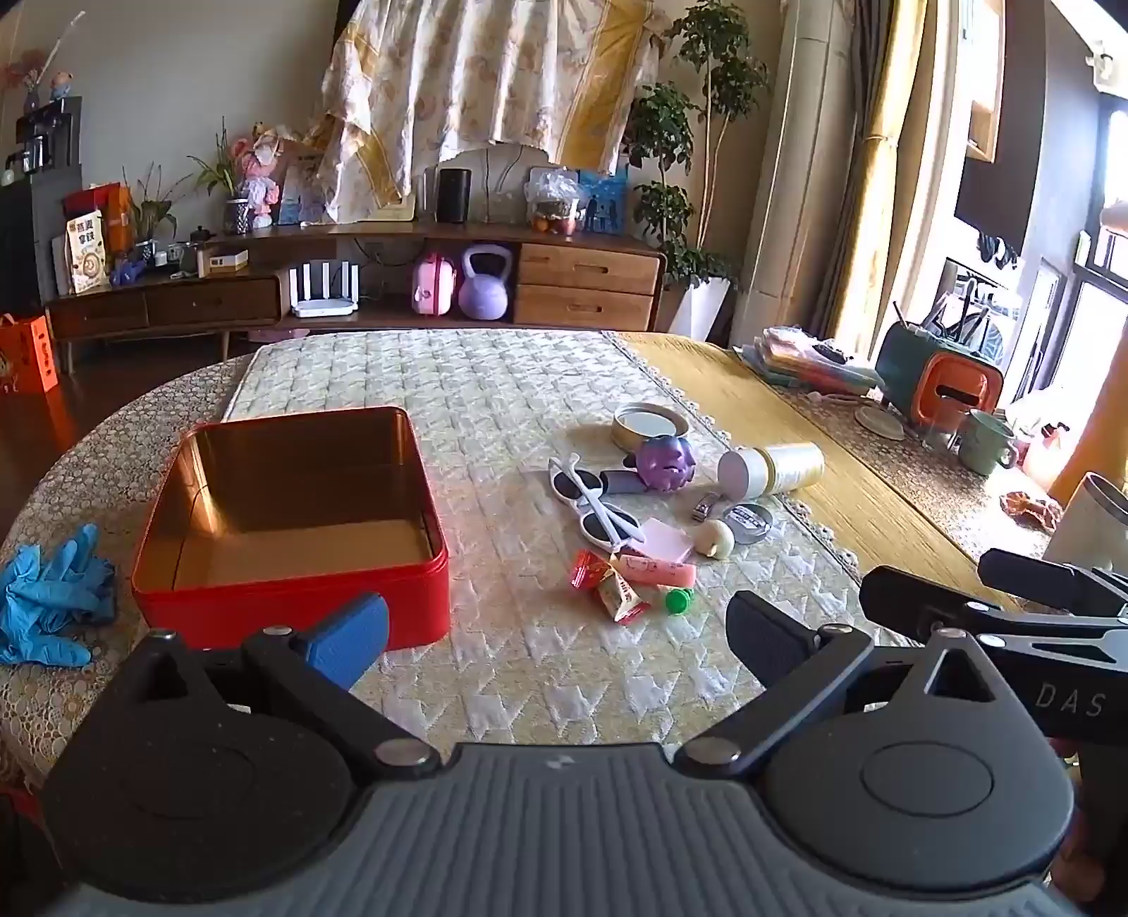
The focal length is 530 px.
**Question:** Suppose the planner flips the frame vertically. Which side, right or left, holds the red tin box at [276, 520]?
**Answer:** left

**Question:** A helper must lay a rope straight from the camera to one object. Which requires the shortest rope, the mug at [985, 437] or the pink tube?
**Answer:** the pink tube

**Question:** Would you need to add to the mug's x-coordinate to reach the centre's x?
**Answer:** no

**Question:** If this photo were rotated 90 degrees counterclockwise, would the purple toy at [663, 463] end up below or above the mug?
**Answer:** below

**Question:** Suppose the mug and the pink tube traded spots. Would the mug then be nearer the camera than the pink tube?
**Answer:** yes

